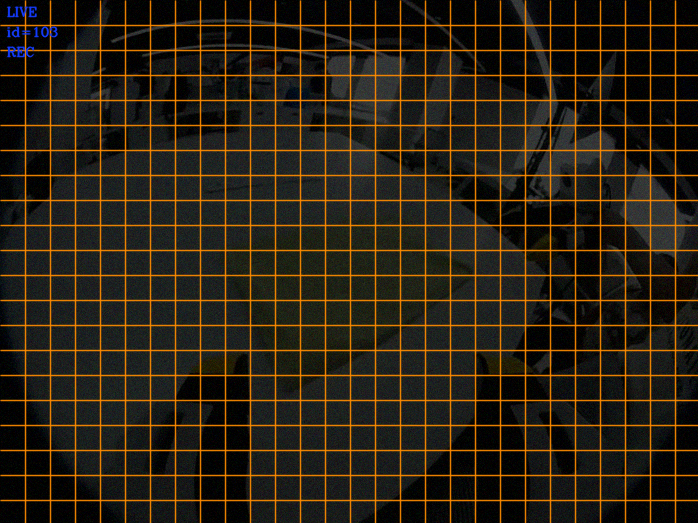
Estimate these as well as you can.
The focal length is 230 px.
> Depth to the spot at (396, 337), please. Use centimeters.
Approximately 26.5cm
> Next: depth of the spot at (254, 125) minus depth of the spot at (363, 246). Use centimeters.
Approximately 146.9cm
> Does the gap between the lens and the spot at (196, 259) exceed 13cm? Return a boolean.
True
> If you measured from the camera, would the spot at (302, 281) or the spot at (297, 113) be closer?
The spot at (302, 281)
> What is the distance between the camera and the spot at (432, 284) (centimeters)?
Approximately 35.7cm
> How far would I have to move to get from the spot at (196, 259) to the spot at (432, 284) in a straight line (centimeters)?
Approximately 35.9cm
